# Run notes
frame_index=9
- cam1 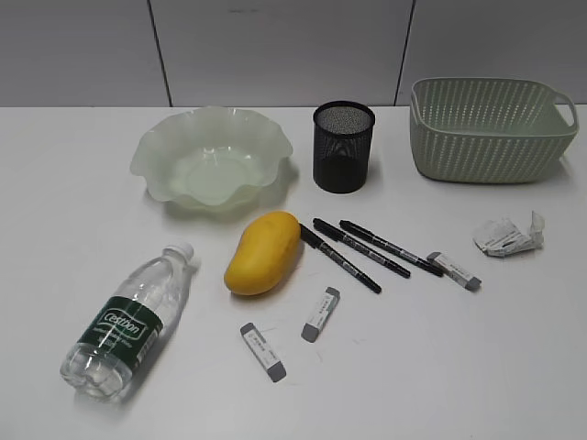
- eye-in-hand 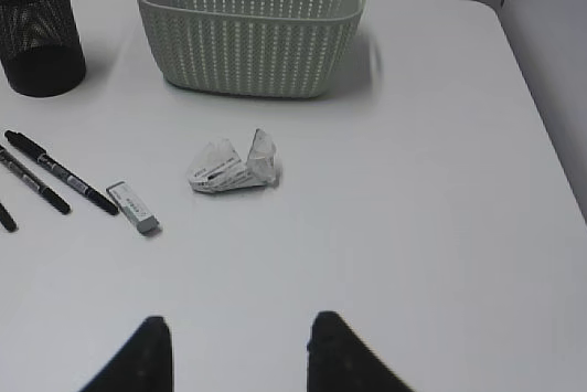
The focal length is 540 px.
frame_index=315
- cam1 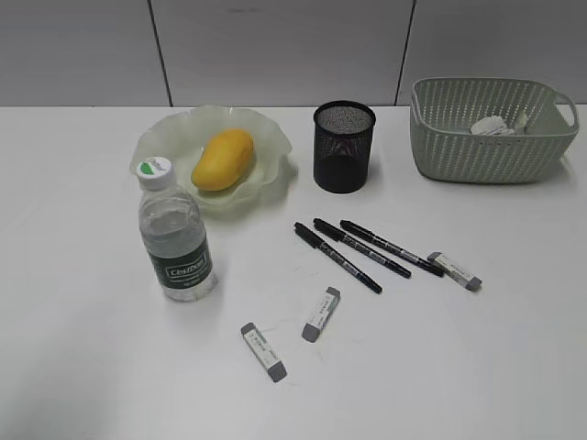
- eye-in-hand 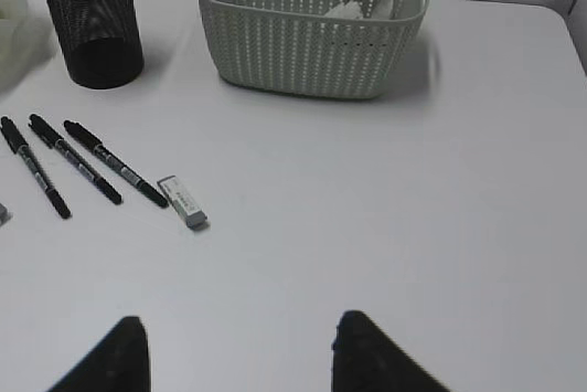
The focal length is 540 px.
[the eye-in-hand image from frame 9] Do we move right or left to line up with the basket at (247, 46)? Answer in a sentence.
I'm going with right.

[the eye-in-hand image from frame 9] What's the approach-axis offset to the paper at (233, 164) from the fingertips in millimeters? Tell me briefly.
318 mm from the fingertips.

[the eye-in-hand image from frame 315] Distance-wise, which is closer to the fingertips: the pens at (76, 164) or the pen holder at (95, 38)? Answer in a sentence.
Pretty sure it's the pens.

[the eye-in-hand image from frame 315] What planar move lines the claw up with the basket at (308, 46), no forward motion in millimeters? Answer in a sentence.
You'd go 61 mm to the right and 37 mm up.

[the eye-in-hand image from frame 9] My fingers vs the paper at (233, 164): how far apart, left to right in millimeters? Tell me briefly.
Around 3 mm to the left.

